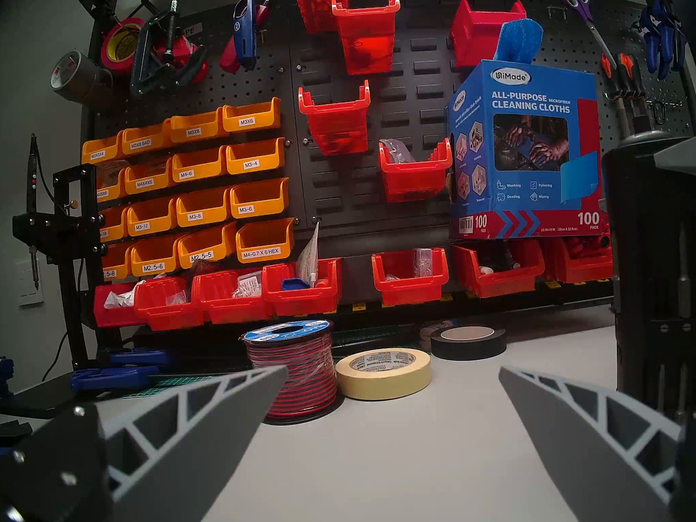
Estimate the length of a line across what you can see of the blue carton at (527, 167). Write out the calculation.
Real size ≈ 23.4 cm
Edge pixels: (525, 64), (530, 237)
Size in the image = sqrt((530 - 525)^2 + (237 - 64)^2) = 173 px
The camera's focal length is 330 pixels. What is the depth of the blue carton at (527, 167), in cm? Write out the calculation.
Depth = focal length * real size / size in the image = 330 * 23.4 / 173 = 44.6 cm
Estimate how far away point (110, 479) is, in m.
0.05
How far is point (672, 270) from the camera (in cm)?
15.6
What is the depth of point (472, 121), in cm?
44.6
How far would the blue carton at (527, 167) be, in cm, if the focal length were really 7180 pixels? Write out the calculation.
Depth = focal length * real size / size in the image = 7180 * 23.4 / 173 = 971.2 cm
